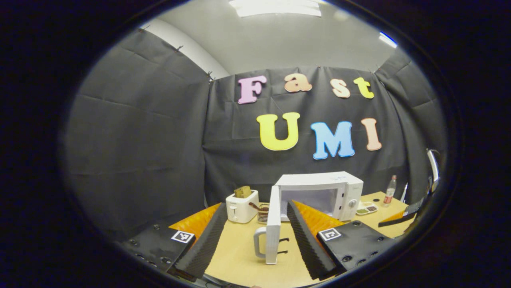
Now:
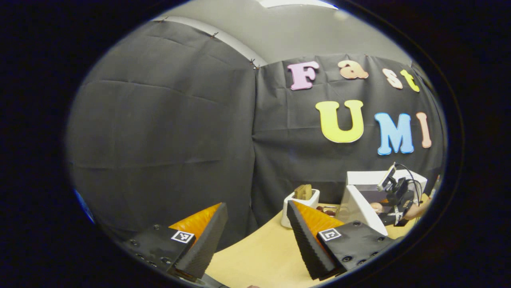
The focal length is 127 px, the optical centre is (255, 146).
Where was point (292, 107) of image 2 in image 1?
[237, 119]
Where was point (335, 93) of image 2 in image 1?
[276, 106]
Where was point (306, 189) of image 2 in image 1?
[244, 190]
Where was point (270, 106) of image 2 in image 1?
[218, 119]
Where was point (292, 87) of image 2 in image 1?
[239, 101]
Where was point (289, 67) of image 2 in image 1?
[239, 81]
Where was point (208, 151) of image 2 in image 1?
[164, 159]
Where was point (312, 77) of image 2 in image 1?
[258, 91]
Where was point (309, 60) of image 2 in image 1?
[260, 74]
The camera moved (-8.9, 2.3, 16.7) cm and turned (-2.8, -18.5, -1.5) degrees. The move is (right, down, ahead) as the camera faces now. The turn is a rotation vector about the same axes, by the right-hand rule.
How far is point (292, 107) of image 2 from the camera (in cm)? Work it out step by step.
Same point in image 1: (237, 119)
Lens distortion: too large to triangulate
Depth by eye ≈ 91.8 cm
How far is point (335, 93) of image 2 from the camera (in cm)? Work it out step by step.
Same point in image 1: (276, 106)
Lens distortion: too large to triangulate
Depth by eye ≈ 74.8 cm
